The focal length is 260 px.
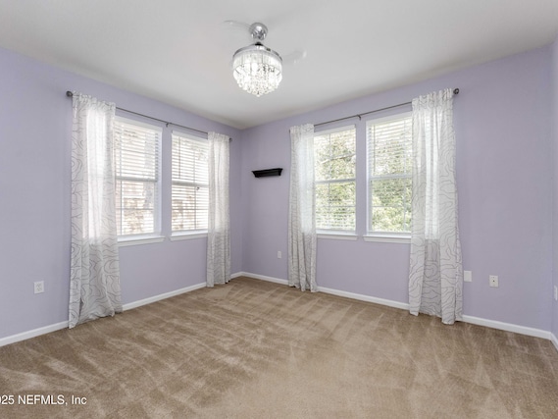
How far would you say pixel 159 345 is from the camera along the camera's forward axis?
235 centimetres

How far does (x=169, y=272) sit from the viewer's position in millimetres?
3687

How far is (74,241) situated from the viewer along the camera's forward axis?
2786mm

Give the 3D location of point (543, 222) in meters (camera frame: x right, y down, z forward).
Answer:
(2.44, 0.12, 2.24)

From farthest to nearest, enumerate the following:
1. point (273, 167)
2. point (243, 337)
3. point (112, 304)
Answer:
point (273, 167)
point (112, 304)
point (243, 337)

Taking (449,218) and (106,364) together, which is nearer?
(106,364)

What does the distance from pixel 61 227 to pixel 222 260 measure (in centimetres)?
207

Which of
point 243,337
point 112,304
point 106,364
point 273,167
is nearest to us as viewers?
point 106,364

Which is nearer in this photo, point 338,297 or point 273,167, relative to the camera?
point 338,297

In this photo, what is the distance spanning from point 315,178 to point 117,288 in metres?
2.88

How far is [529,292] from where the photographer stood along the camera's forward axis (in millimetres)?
2300

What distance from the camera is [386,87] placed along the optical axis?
3093 mm

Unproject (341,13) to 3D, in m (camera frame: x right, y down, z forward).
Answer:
(0.48, -1.48, 1.91)

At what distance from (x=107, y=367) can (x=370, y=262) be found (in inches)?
112

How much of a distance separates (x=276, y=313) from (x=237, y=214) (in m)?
2.17

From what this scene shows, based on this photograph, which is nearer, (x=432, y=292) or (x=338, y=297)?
(x=432, y=292)

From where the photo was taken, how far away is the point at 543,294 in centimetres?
224

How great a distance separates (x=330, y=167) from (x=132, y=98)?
2.72 metres

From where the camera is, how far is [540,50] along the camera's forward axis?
2245 millimetres

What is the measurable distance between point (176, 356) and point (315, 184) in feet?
8.79

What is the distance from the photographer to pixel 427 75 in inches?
109

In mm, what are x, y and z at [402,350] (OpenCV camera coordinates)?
(1058, 1201, 2137)

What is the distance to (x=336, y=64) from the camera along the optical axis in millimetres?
2596
